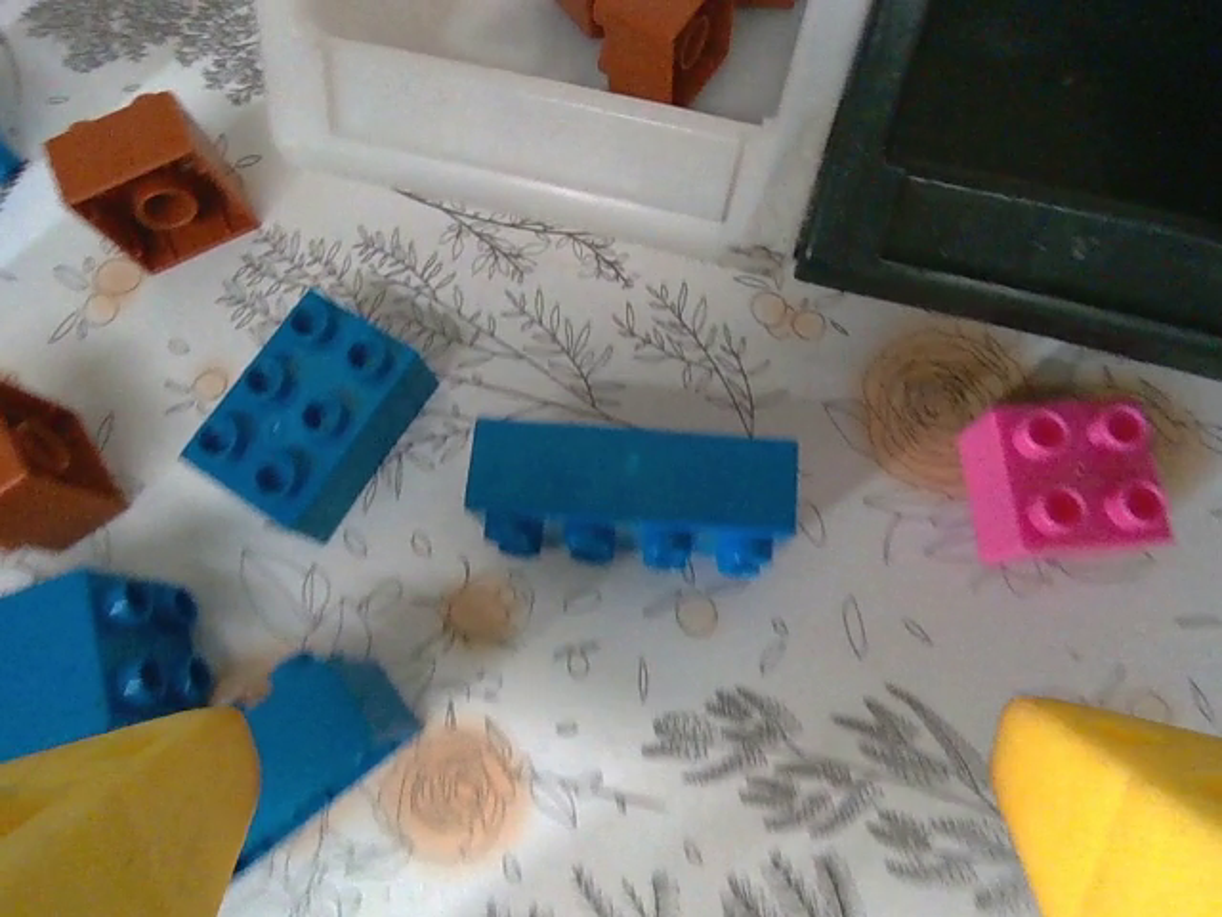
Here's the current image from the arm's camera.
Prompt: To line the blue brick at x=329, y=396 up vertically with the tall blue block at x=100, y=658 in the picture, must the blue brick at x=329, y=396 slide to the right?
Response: no

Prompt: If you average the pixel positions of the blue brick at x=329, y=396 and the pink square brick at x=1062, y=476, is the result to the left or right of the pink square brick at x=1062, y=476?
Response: left

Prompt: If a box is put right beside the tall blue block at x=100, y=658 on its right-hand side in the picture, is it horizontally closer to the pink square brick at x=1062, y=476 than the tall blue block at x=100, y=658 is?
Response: yes

